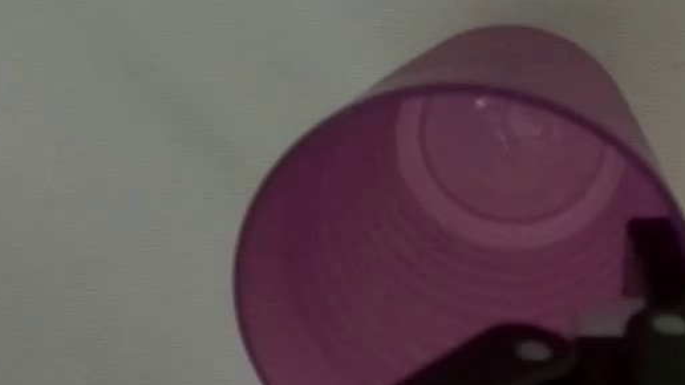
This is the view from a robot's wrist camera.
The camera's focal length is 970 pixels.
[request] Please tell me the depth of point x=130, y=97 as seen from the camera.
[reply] 10.5 inches
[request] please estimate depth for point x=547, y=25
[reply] 9.5 inches
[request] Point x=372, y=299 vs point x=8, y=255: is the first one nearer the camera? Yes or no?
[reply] yes
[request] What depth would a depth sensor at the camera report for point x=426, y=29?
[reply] 9.7 inches
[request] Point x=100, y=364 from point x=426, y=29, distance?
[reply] 5.7 inches
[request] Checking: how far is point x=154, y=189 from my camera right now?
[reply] 10.9 inches
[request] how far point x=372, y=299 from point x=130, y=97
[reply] 4.0 inches
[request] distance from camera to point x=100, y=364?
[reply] 12.1 inches
